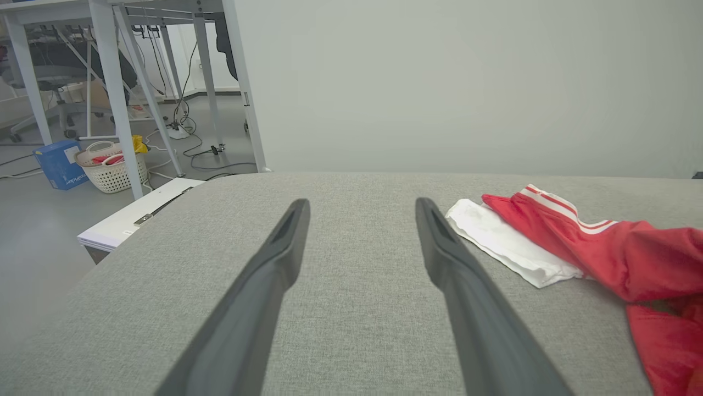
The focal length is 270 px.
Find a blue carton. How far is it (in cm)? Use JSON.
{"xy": [55, 155], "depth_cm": 114.7}
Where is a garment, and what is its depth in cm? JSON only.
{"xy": [643, 260], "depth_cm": 21.4}
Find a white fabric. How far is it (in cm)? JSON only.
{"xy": [476, 223], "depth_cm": 31.3}
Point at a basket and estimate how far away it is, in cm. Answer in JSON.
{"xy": [106, 175], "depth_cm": 113.0}
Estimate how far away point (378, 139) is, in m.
0.687
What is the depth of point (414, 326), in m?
0.221
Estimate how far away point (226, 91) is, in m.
2.837
